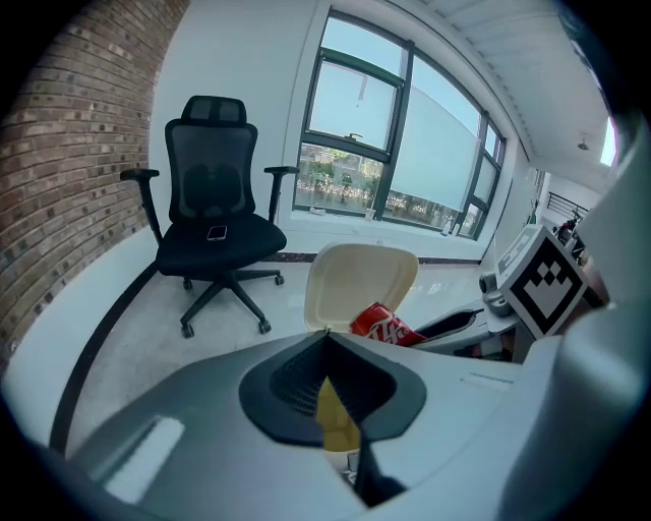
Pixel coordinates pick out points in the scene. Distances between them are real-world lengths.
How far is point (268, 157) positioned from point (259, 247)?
714 millimetres

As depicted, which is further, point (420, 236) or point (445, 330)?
point (420, 236)

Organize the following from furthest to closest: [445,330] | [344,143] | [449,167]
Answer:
[449,167]
[344,143]
[445,330]

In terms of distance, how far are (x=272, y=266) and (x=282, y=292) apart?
1.011 feet

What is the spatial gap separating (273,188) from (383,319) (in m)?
0.75

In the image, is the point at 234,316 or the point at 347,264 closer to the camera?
the point at 347,264

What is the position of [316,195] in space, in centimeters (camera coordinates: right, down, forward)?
(-6.7, -59.8, 140.3)

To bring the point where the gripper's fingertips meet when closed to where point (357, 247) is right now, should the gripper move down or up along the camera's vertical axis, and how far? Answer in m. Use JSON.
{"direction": "up", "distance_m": 0.068}

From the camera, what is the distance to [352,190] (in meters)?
1.46

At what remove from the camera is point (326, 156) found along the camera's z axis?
1.23 metres

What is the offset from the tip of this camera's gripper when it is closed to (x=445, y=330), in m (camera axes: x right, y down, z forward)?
(0.144, 0.037, 0.043)

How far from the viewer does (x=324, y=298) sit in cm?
26.6

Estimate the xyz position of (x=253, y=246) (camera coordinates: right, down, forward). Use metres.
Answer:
(-0.269, -0.045, 0.559)

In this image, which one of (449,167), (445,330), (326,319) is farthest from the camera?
(449,167)

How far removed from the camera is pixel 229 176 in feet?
2.35

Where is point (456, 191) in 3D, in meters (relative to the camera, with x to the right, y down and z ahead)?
(1.921, -0.970, 1.718)

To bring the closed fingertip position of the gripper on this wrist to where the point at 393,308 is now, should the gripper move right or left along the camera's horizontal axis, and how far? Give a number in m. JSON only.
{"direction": "right", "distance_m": 0.131}

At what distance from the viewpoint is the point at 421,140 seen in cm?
127.7

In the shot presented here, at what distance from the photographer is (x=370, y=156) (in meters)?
1.28

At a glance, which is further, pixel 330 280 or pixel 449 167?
pixel 449 167

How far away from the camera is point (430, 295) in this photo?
123.0 cm

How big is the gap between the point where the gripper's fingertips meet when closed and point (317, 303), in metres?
0.17

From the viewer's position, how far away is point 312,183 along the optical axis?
1.34 m

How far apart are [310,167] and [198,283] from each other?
128.4 cm

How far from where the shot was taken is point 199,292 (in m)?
0.80

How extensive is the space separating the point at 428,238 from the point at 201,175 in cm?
209.6

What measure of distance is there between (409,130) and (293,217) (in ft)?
4.96
